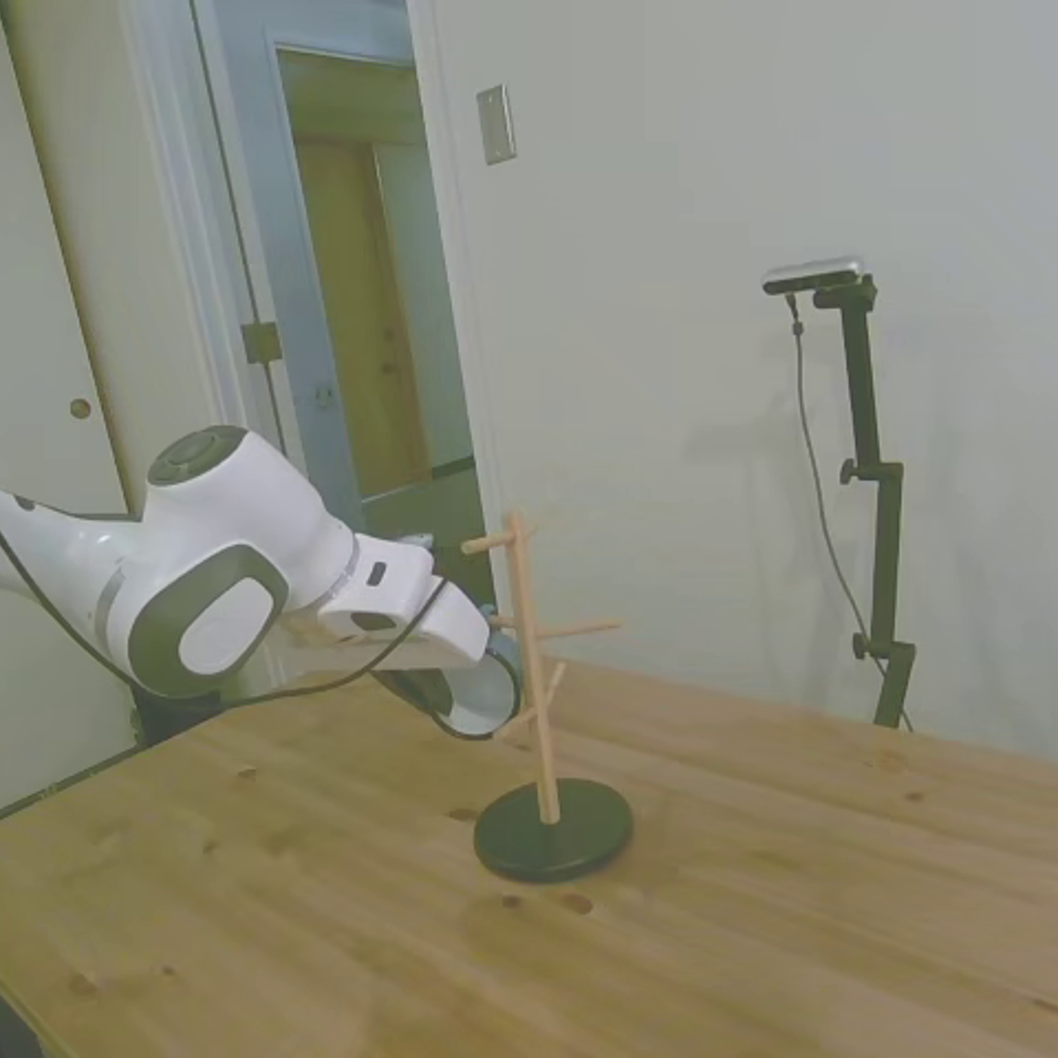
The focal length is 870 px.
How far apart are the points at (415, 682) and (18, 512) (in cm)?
33.0
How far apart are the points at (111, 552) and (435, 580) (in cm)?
22.8
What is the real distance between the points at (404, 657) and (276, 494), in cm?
18.8
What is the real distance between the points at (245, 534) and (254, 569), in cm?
2.5
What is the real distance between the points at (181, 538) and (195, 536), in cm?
0.8
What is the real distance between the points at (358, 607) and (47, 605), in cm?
21.4
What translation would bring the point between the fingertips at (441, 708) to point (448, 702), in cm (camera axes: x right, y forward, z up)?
0.7, -1.0, 0.8
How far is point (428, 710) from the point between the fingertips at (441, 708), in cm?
1.8
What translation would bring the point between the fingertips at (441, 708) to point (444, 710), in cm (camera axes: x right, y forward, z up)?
0.4, -1.8, 0.2
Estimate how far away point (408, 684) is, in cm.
76.1
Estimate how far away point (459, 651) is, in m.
0.672
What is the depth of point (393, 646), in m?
0.698
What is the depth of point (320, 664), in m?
0.754
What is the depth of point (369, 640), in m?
0.703
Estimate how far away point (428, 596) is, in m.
0.659
